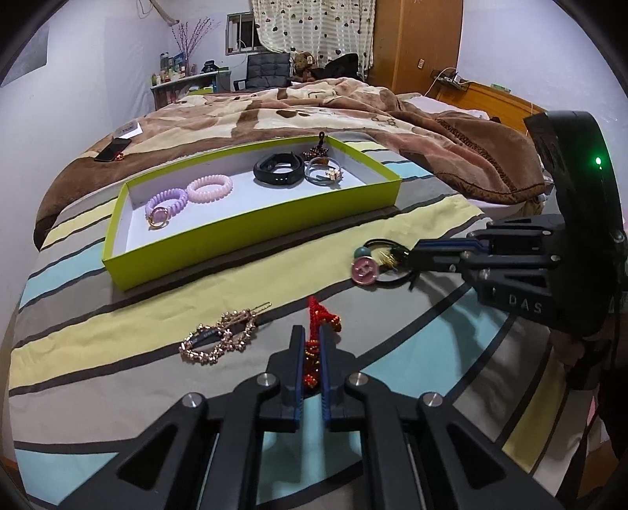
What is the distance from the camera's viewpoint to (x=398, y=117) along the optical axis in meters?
0.925

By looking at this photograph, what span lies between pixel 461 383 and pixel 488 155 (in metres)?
0.837

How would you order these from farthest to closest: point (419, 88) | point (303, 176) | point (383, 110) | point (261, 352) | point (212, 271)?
point (419, 88) > point (383, 110) > point (303, 176) > point (212, 271) > point (261, 352)

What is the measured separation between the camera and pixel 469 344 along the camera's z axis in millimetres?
136

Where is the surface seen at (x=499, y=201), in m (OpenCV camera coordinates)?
(0.538, -0.194, 0.511)

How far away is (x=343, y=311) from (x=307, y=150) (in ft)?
0.805

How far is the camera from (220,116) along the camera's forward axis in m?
0.718

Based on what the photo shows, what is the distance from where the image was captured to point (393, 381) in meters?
0.121

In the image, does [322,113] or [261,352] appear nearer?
[261,352]

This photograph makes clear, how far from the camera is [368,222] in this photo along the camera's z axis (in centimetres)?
21.8

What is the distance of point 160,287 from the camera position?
6.03 inches

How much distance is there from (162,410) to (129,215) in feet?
0.692

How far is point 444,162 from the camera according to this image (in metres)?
0.541

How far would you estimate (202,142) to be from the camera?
20.76 inches

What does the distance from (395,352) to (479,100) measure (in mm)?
1822

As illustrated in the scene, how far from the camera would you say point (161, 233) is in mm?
193

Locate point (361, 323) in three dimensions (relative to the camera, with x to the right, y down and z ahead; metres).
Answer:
(0.032, 0.034, 0.146)

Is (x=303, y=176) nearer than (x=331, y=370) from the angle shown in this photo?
No

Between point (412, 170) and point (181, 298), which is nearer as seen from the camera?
point (181, 298)

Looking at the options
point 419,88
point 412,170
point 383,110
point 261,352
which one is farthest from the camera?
point 419,88

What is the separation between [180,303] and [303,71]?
8.314 ft

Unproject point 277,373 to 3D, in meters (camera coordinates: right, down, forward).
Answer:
(-0.012, 0.038, 0.083)

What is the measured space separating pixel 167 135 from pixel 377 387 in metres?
0.859
